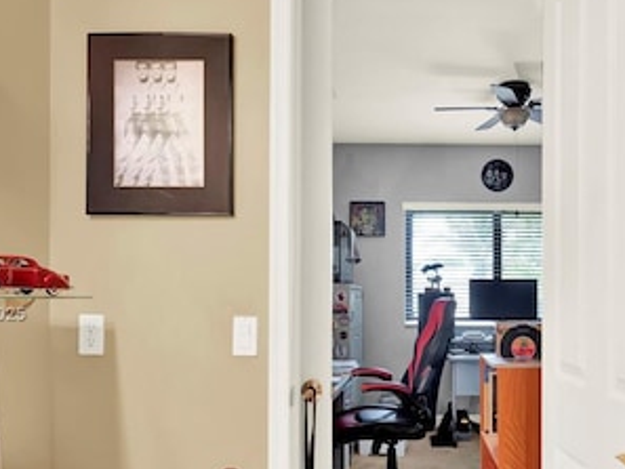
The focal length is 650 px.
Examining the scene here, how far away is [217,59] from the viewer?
206 centimetres

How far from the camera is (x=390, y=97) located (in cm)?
496

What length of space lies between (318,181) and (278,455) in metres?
0.85

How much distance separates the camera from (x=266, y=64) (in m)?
2.05

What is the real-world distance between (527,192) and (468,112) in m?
1.39

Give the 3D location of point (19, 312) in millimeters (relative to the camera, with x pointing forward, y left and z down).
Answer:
(1903, 765, 221)

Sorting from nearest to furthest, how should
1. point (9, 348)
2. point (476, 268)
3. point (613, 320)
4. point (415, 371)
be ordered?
point (613, 320), point (9, 348), point (415, 371), point (476, 268)

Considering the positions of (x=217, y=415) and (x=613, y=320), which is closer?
(x=613, y=320)

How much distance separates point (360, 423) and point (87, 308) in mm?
1885

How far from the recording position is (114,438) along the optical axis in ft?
6.56

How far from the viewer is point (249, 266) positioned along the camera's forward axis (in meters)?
1.99

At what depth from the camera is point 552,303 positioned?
5.48 ft

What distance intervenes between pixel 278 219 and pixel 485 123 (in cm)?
329

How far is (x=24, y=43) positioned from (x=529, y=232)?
16.7 feet

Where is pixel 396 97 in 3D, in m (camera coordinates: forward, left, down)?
(4.95, -0.65, -1.00)

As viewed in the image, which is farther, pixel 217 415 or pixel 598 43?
pixel 217 415

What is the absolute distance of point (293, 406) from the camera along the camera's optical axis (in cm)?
192

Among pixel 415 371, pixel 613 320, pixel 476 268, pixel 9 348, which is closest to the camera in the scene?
pixel 613 320

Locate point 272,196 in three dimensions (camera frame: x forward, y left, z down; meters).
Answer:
(1.95, 0.10, -0.10)

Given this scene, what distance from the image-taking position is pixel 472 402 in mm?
6009

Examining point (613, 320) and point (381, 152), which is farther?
point (381, 152)

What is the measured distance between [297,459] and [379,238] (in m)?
4.46

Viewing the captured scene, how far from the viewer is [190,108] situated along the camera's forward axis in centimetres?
206
